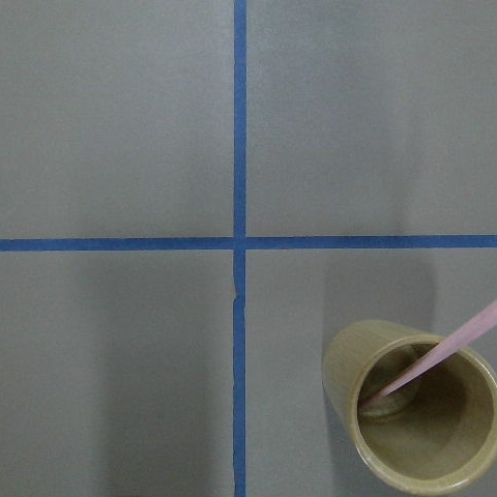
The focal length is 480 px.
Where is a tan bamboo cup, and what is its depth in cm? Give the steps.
Position in the image: (433, 461)
Endpoints: (351, 439), (484, 360)
Apparent span = sqrt((484 - 351)**2 + (439 - 360)**2) = 155 px
Real span ~ 8.2 cm
Distance = focal length * real span / apparent span = 480 * 8.2 / 155 = 25.4 cm
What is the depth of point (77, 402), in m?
0.388
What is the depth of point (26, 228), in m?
0.397
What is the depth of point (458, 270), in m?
0.379
